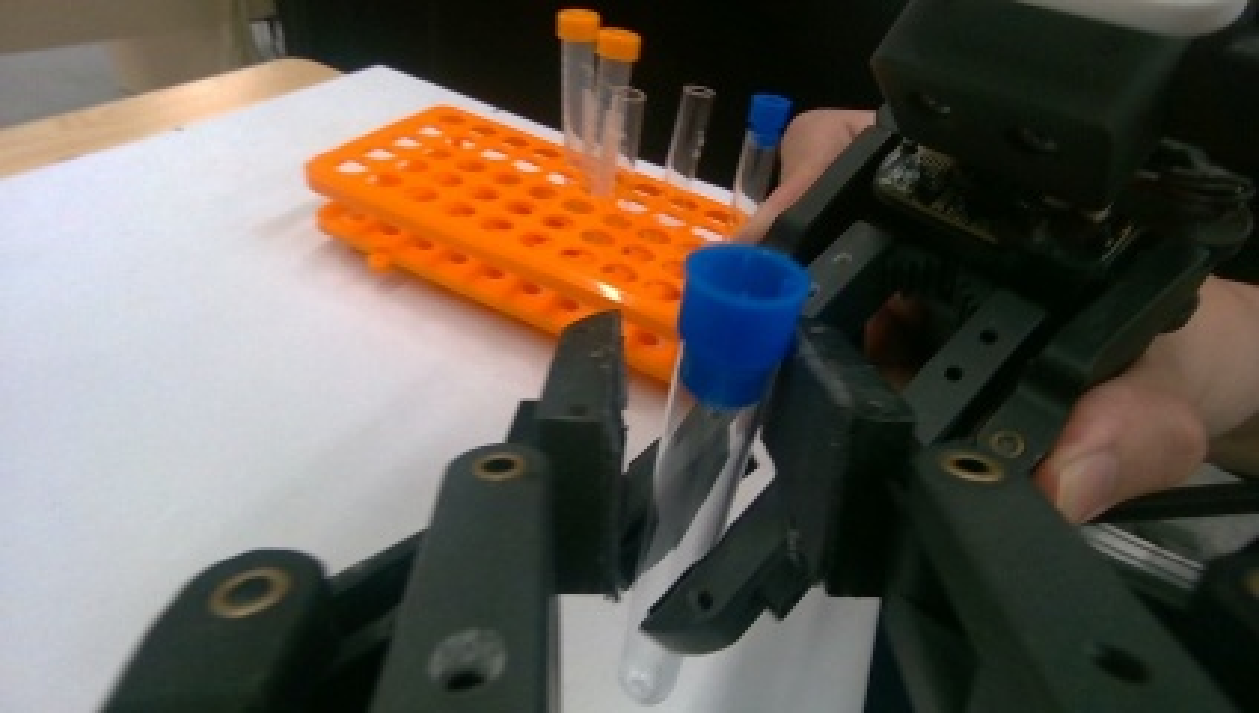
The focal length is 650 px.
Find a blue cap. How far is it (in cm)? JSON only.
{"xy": [723, 349], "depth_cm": 8.9}
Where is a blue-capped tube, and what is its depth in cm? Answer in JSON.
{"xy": [770, 108], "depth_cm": 27.7}
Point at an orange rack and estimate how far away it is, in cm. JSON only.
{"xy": [464, 209], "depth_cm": 32.8}
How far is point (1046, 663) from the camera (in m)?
0.04
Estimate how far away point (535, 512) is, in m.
0.07
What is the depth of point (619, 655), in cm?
21.9
